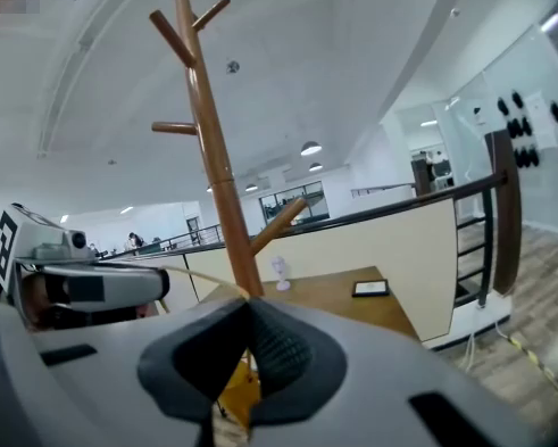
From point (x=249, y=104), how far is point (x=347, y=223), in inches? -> 135.5 inches
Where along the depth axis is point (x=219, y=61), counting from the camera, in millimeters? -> 1873 millimeters
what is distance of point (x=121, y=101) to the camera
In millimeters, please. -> 1683 millimeters
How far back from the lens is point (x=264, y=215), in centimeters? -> 681.9 centimeters
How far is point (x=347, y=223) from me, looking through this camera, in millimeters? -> 923 millimeters
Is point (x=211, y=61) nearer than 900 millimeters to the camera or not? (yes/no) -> no
